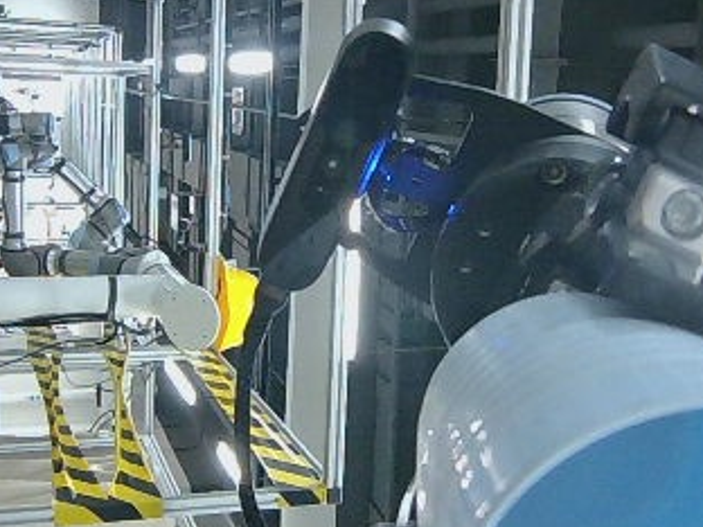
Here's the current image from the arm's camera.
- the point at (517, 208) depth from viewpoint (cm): 28.9
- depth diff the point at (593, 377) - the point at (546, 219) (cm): -13.2
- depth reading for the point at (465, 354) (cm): 19.3
